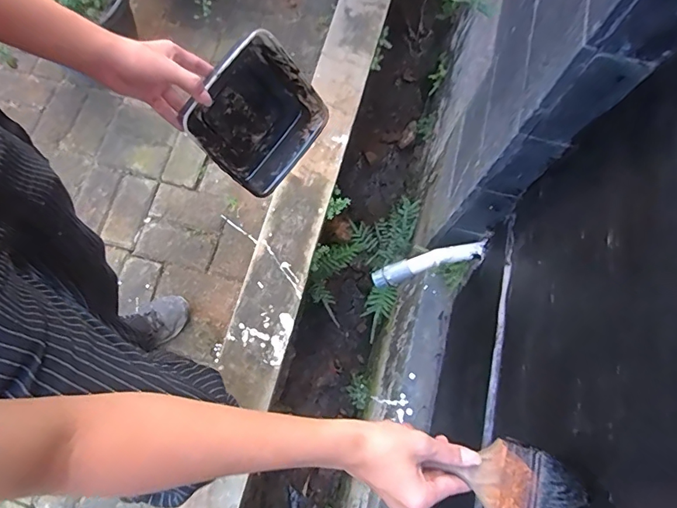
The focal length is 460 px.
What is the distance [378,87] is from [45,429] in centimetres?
188.6

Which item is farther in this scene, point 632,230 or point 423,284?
point 423,284

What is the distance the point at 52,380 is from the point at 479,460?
0.39m

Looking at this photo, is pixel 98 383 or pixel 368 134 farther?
pixel 368 134

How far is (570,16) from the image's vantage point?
0.57m

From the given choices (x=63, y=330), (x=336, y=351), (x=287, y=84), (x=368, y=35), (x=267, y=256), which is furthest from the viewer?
(x=336, y=351)

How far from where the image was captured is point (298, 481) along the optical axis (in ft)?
4.74

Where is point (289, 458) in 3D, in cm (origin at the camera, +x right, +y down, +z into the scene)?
(-4.3, 17.2, 38.3)

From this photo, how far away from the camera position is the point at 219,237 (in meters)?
1.22

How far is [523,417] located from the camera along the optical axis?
0.61 metres

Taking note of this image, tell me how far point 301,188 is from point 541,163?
1.755 feet

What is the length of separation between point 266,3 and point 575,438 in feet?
4.91

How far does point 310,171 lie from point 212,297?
0.41 meters

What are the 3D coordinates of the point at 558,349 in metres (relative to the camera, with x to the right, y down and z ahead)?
(0.262, 0.115, 0.584)

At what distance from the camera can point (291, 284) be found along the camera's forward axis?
39.53 inches

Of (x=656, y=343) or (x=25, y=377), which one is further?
(x=656, y=343)

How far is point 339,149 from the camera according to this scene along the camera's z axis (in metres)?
1.11

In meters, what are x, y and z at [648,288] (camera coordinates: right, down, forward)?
(0.284, 0.032, 0.455)

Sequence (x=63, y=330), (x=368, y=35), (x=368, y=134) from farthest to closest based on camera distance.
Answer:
1. (x=368, y=134)
2. (x=368, y=35)
3. (x=63, y=330)

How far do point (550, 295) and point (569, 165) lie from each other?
0.621 ft

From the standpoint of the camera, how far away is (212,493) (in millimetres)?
865

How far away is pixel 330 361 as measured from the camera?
5.163 ft

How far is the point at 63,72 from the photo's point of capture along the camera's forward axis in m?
1.34
